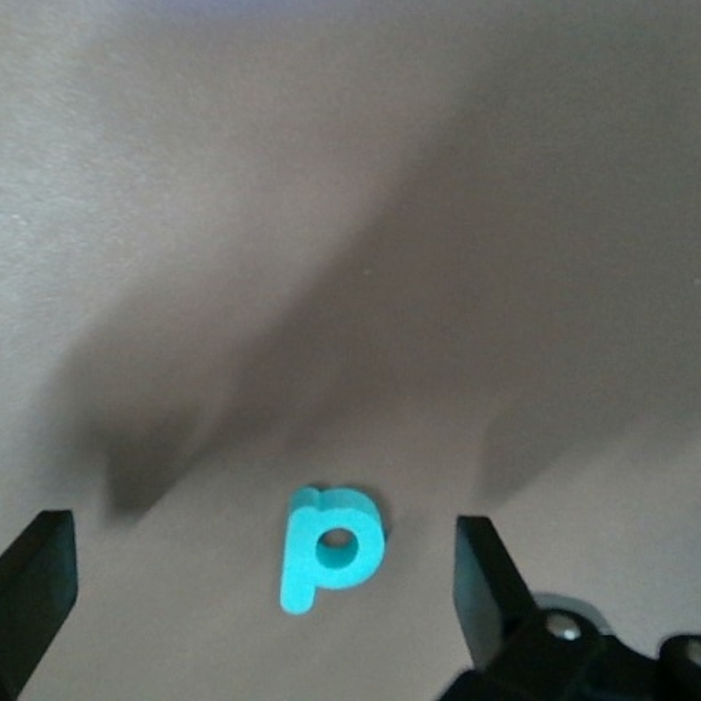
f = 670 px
Would the teal letter near (314, 563) make it through a 1 cm-wide passage? Return a boolean. -> False
